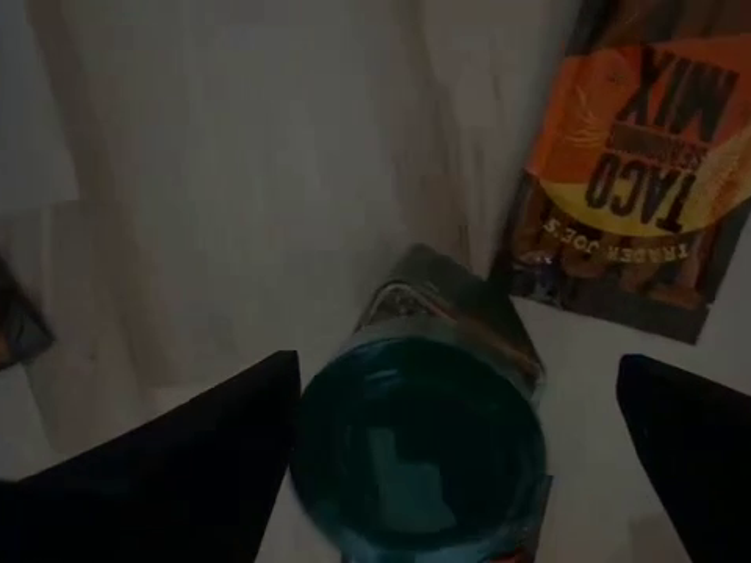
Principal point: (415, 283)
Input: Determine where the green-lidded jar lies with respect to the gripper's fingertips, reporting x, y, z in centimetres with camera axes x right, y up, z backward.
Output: (-1.0, -1.2, 2.5)
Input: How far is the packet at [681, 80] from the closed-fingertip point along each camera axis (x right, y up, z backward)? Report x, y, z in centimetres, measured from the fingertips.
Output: (7.4, 8.4, -5.1)
